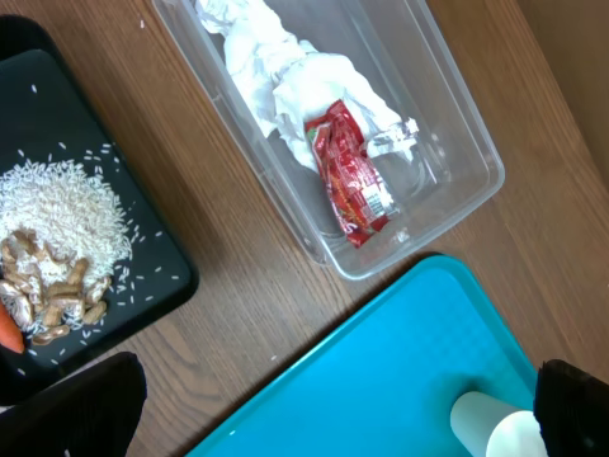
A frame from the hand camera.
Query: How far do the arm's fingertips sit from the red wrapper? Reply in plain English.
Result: That's about 309 mm.
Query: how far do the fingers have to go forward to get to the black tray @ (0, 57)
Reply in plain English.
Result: Roughly 306 mm ahead of the tips.
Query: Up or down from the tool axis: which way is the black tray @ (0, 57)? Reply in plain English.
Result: The gripper should go up.
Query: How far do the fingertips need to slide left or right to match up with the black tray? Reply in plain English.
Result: I'd say 292 mm left.
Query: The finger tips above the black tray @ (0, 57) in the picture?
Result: No.
